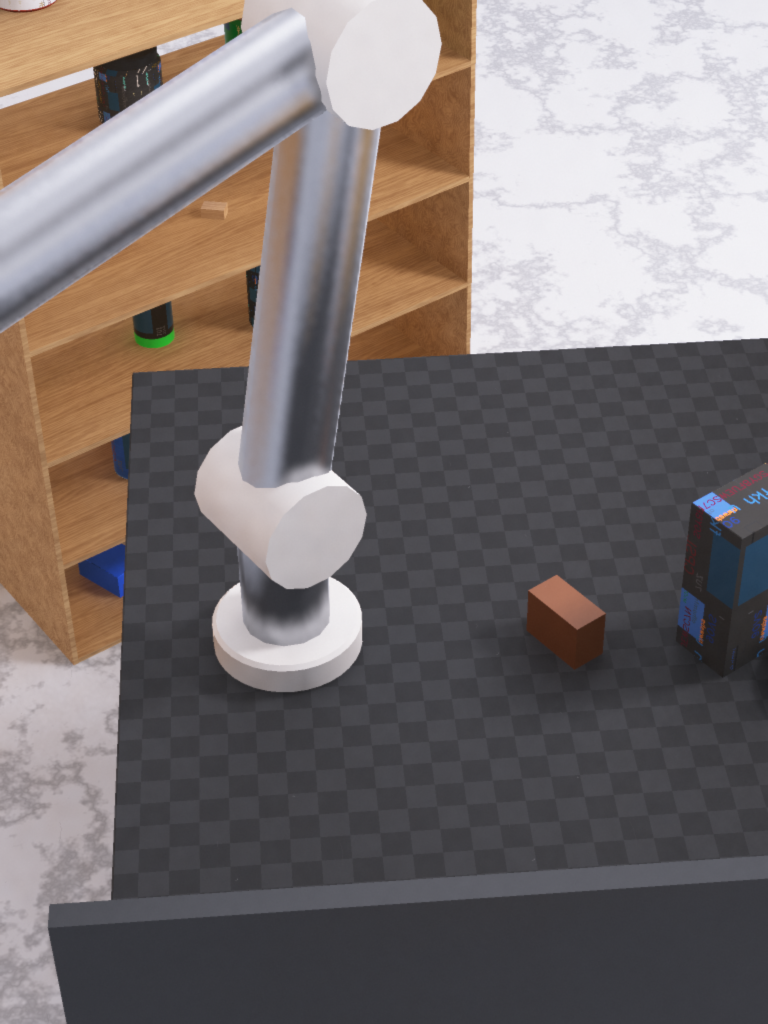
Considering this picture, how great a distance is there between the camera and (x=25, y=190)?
1383 millimetres

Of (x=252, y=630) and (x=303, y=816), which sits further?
(x=252, y=630)

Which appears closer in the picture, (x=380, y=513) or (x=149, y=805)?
(x=149, y=805)

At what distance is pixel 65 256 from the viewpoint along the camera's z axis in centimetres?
138.4

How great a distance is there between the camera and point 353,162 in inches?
60.70

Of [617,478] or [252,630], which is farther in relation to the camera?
[617,478]

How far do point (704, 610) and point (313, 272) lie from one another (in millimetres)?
505

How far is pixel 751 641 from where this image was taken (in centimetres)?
182.3

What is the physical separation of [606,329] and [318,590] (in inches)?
66.13

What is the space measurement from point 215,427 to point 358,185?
62.3 centimetres

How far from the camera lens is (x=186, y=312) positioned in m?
2.785

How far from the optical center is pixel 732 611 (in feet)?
5.814

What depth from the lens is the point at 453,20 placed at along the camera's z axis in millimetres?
2605

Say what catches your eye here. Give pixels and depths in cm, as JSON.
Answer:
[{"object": "box", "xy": [727, 575], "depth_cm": 175.5}]

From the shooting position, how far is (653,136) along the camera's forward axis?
3.881m

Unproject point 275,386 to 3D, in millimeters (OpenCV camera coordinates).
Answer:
(-92, -106, 1651)

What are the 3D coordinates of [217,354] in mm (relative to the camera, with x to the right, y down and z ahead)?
(-231, -218, 2704)

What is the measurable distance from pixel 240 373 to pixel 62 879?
70.8 centimetres
